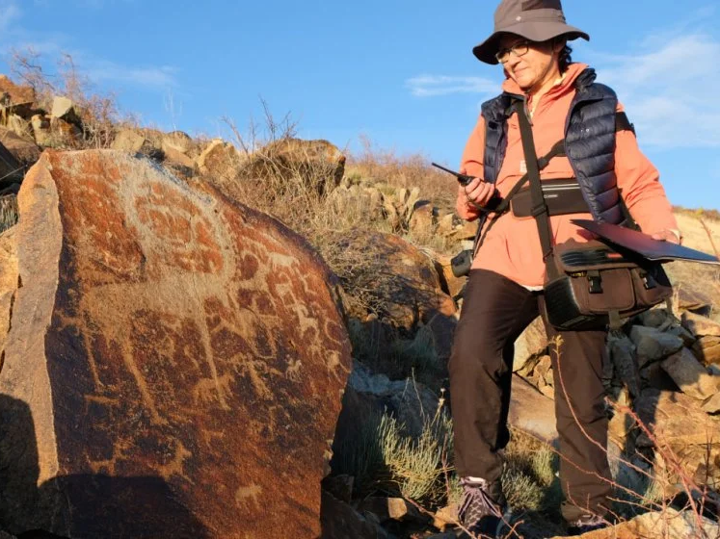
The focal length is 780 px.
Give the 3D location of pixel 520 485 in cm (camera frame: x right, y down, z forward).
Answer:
(97, 131, 478)

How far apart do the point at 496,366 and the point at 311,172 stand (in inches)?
263

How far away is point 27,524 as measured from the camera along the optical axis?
2.42 m

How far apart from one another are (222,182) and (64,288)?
6.30 metres

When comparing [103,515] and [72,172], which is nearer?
[103,515]

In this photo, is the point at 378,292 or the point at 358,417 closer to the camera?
the point at 358,417

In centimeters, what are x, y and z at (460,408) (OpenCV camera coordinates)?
(41, 58, 325)

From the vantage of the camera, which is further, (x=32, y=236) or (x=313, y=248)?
(x=313, y=248)

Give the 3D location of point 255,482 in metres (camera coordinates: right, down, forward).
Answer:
(-0.37, 0.77, 2.79)

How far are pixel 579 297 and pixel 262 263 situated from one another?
4.41 ft

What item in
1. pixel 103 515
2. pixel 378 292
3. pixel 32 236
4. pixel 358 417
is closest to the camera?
pixel 103 515

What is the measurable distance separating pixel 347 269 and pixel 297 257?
141 inches

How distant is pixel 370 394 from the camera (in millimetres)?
4993

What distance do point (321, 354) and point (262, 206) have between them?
16.0 feet

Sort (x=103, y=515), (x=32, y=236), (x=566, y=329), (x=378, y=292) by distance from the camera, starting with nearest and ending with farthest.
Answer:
1. (x=103, y=515)
2. (x=32, y=236)
3. (x=566, y=329)
4. (x=378, y=292)

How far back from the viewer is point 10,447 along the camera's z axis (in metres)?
2.51

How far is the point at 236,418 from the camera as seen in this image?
9.38 feet

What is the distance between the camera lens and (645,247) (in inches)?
119

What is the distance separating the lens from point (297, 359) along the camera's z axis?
3292 millimetres

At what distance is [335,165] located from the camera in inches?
399

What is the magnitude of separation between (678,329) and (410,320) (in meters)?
3.63

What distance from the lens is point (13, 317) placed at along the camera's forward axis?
2735 mm

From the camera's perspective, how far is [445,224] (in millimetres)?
11164
